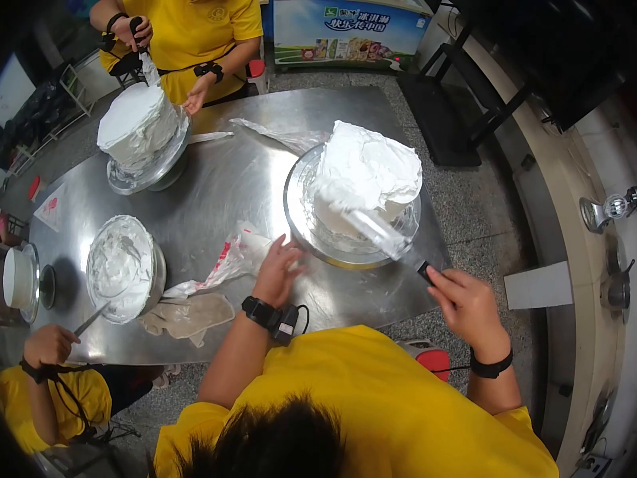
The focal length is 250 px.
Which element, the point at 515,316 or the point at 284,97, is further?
the point at 515,316

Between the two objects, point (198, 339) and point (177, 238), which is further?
point (177, 238)

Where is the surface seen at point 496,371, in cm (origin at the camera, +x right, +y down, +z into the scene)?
(23.8, 17.9, 22.8)

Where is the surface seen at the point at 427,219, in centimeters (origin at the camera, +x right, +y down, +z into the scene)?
(30.0, -5.6, 62.7)

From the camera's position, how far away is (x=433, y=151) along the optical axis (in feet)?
5.010

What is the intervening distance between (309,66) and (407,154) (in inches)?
70.21

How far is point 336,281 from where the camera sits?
57.7 centimetres

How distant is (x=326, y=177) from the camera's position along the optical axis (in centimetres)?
36.9

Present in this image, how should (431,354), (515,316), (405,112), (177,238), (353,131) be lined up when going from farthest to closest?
(405,112)
(515,316)
(431,354)
(177,238)
(353,131)

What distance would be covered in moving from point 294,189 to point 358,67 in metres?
1.763

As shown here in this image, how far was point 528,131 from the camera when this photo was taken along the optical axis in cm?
91.7

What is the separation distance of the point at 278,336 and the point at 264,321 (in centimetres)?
3.3

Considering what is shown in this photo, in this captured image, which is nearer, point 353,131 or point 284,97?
point 353,131

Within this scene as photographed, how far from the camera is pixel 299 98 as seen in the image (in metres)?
0.718

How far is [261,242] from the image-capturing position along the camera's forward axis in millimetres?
531

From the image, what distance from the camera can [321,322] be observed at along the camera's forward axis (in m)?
0.544

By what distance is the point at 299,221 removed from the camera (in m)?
0.471

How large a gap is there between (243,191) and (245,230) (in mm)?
154

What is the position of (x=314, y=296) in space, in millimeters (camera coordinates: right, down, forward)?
(-11, 135, 564)

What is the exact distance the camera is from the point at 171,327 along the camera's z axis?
501mm

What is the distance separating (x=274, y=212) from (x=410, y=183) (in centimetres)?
35.8

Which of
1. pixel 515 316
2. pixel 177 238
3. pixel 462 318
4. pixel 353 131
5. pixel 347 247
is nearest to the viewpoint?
pixel 462 318

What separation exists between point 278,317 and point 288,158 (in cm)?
44.5
